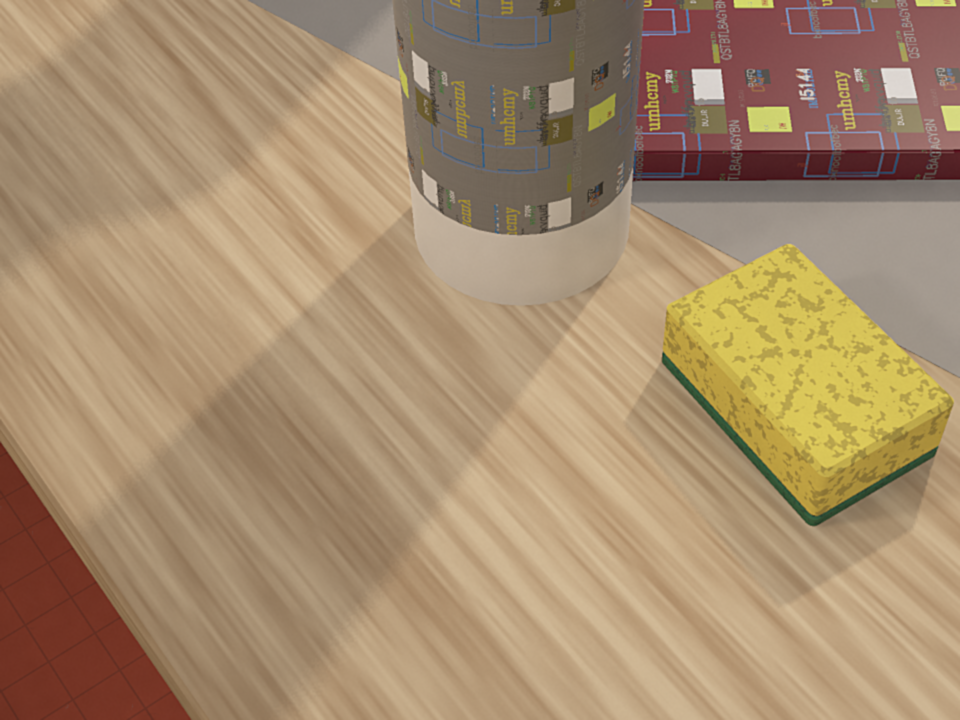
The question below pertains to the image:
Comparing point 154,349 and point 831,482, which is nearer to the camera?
point 831,482

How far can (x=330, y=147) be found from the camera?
2.138 feet

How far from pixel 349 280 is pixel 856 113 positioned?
8.75 inches

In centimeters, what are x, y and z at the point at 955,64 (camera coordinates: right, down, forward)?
(20.4, -12.6, 64.7)

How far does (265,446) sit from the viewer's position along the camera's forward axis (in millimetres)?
554

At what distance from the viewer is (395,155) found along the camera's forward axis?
64.7cm

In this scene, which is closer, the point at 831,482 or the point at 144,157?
the point at 831,482

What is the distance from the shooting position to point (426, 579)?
517mm

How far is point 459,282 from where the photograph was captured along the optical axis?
59.3 centimetres

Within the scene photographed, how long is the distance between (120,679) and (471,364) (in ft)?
2.941

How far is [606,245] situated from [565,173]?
5.5cm

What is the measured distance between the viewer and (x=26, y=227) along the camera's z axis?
627 mm

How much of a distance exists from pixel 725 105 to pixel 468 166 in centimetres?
14.9

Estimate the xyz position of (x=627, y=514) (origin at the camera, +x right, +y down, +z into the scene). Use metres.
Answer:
(0.052, 0.054, 0.530)

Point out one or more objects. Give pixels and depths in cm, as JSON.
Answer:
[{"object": "sponge", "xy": [804, 383], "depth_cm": 52.2}]

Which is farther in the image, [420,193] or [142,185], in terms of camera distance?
[142,185]

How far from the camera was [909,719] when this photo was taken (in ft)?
1.573

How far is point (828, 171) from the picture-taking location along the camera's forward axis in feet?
2.051
